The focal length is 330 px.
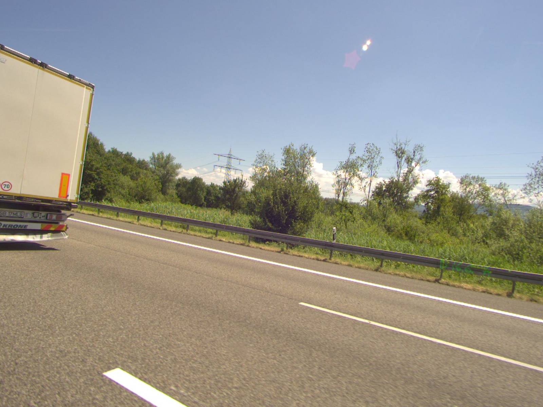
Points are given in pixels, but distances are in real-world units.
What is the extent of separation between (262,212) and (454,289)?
1039cm

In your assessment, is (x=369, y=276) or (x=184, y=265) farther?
(x=369, y=276)

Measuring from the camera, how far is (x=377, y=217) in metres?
29.9

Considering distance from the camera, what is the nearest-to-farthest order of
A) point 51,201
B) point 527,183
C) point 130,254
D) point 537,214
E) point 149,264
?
point 51,201 < point 149,264 < point 130,254 < point 537,214 < point 527,183

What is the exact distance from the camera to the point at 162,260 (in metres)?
8.61

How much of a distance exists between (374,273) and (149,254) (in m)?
7.41

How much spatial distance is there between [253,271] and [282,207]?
9.00m

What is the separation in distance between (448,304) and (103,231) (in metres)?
12.5

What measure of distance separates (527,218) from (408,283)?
67.3 feet

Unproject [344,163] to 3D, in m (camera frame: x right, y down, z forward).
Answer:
(9.84, -5.22, 45.56)

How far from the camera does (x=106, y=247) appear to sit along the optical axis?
372 inches

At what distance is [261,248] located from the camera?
576 inches

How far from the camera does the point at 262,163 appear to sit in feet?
149

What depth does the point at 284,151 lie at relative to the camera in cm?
4671

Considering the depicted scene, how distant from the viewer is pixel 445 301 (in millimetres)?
8107

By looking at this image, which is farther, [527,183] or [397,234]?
[527,183]

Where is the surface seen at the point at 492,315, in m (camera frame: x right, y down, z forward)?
(4.80, 2.34, 7.27)

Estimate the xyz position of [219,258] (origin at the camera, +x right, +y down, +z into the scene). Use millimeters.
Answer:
(-1617, 1633, 10202)

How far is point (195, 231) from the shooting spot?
19.1m

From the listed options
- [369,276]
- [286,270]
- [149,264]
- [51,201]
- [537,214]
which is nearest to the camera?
[51,201]

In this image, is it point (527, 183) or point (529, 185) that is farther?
point (529, 185)

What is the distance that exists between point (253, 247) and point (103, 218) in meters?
10.6

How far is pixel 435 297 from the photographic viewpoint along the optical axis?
331 inches
